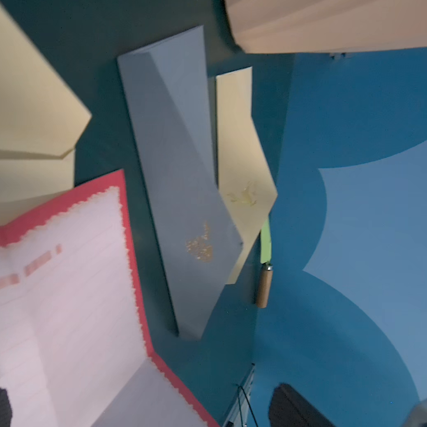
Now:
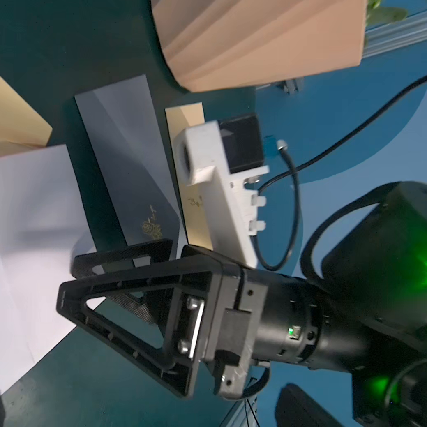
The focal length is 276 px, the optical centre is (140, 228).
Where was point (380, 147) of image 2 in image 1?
out of view
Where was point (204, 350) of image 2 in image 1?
out of view
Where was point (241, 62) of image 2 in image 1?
[333, 21]
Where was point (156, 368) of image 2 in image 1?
moved
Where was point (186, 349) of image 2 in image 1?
out of view
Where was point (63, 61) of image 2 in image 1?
out of view
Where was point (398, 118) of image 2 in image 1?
out of view
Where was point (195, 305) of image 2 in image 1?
out of view
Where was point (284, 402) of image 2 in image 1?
on the gripper
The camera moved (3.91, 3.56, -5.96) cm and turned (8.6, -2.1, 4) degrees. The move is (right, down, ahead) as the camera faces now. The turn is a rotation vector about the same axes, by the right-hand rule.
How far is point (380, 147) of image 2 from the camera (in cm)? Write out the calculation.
In image 1: out of view, so can't triangulate
Depth by eye ≈ 54.7 cm
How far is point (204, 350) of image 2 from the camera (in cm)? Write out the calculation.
In image 1: out of view, so can't triangulate
Depth by eye ≈ 12.1 cm
